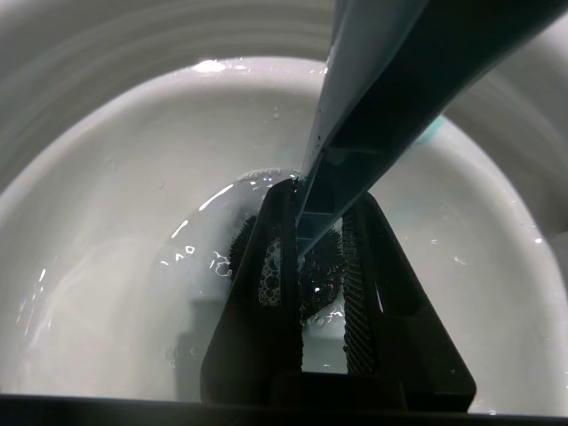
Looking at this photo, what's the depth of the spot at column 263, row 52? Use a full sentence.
The camera is separated from the spot at column 263, row 52 by 7.6 inches.
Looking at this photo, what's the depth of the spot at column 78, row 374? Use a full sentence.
The camera is separated from the spot at column 78, row 374 by 8.3 inches.
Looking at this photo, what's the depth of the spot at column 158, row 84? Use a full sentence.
The camera is separated from the spot at column 158, row 84 by 7.5 inches.
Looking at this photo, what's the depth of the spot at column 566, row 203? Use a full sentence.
The camera is separated from the spot at column 566, row 203 by 6.6 inches.
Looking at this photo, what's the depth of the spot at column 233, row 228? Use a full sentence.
The camera is separated from the spot at column 233, row 228 by 10.0 inches.
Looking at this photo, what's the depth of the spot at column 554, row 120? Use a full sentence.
The camera is separated from the spot at column 554, row 120 by 6.0 inches.
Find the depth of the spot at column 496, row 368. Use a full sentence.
Measured from the camera, the spot at column 496, row 368 is 7.5 inches away.
